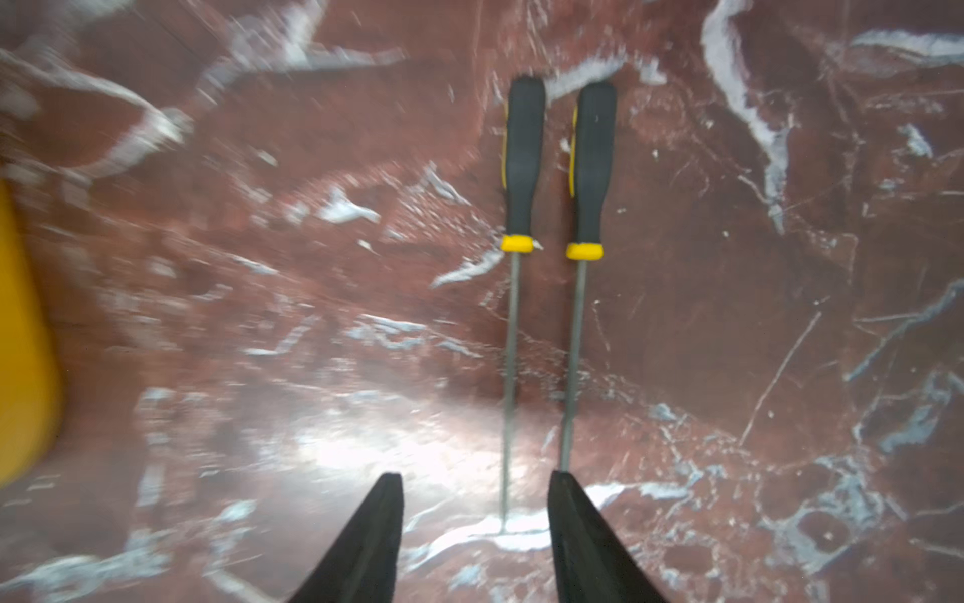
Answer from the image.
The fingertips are 6 centimeters off the work surface.
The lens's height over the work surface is 15 centimeters.
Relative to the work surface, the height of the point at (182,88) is 0 centimeters.
